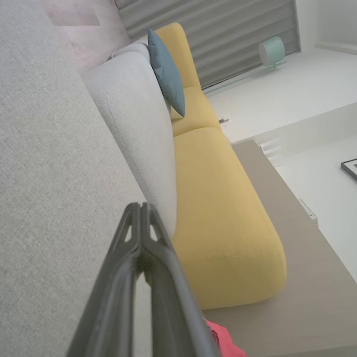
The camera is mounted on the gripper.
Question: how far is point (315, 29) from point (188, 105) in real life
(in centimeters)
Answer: 249.8 cm

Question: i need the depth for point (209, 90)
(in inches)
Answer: 141.7 in

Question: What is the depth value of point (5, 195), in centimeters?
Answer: 16.2 cm

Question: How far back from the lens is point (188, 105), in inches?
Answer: 86.3 in

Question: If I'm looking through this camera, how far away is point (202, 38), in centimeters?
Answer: 345.3 cm

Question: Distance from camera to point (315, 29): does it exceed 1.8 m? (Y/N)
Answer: Y

